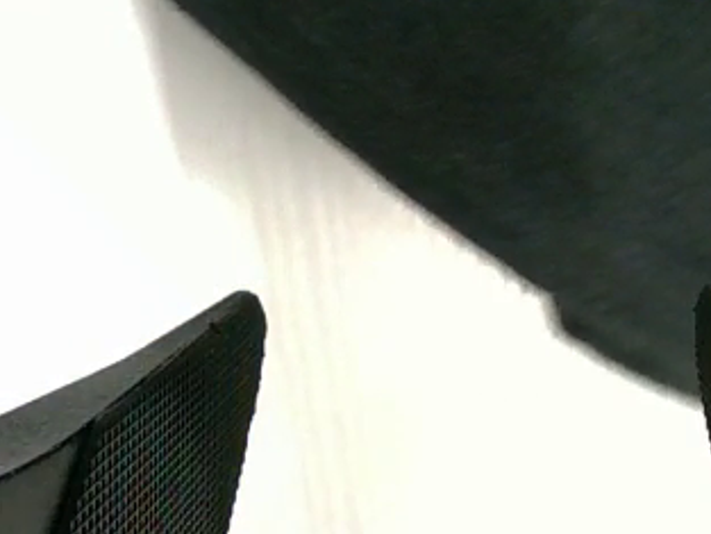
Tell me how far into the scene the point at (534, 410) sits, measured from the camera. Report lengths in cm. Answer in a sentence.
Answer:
Looking through the camera, the point at (534, 410) is about 24.7 cm away.
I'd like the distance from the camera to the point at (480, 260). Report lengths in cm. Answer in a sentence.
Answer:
Measured from the camera, the point at (480, 260) is 22.6 cm away.
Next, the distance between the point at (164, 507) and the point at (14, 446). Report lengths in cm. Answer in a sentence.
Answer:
The direct distance between the point at (164, 507) and the point at (14, 446) works out to 2.5 cm.
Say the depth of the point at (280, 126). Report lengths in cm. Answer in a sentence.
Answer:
The depth of the point at (280, 126) is 20.5 cm.
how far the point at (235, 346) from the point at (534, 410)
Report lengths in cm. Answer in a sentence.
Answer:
The direct distance between the point at (235, 346) and the point at (534, 410) works out to 13.3 cm.
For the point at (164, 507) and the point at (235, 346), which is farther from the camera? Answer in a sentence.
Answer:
When the point at (164, 507) and the point at (235, 346) are compared by camera distance, the farther is the point at (235, 346).
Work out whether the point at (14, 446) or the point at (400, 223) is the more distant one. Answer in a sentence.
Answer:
Between the point at (14, 446) and the point at (400, 223), the more distant from the lens is the point at (400, 223).
